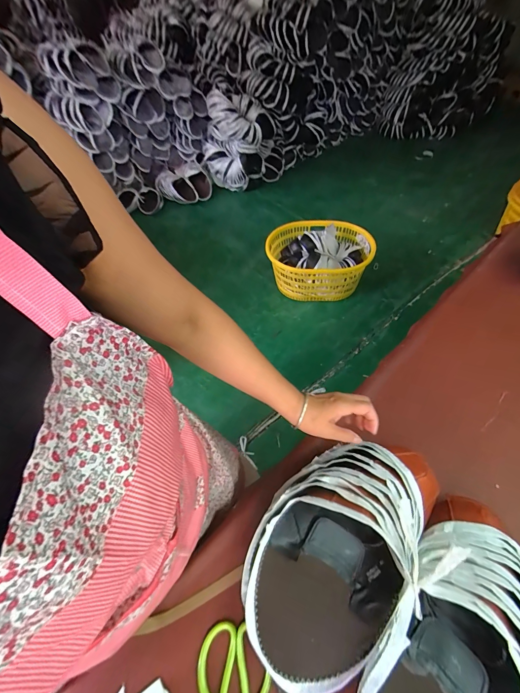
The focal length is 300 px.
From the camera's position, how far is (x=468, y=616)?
0.390 meters

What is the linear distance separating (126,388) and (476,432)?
779 mm

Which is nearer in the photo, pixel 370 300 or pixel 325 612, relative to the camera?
pixel 325 612

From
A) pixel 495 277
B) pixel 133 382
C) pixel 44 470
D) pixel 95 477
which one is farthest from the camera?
pixel 495 277

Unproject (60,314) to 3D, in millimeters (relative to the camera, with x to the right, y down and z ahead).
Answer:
(-109, -18, 171)

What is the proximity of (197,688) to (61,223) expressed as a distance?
587 millimetres

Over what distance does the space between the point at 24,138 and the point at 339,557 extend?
1.806 ft

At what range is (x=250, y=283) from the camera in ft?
6.527

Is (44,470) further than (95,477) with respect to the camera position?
No

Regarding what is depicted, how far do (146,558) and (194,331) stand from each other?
25.4 centimetres

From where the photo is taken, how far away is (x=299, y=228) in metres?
1.835

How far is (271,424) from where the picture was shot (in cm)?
138.4

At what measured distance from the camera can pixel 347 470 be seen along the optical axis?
46.1cm

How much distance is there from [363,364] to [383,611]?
4.238 feet

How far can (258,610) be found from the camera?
417 millimetres

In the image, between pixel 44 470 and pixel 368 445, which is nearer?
pixel 44 470

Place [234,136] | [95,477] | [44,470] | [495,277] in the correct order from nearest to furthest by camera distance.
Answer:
[44,470] → [95,477] → [495,277] → [234,136]

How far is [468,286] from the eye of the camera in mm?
842

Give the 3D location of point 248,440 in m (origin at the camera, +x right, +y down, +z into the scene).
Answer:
(-0.044, 0.426, 1.359)

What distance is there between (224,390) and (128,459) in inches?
50.80

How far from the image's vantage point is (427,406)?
0.735m

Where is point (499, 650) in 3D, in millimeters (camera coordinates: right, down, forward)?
(310, 393, 367)

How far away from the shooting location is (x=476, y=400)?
26.66 inches
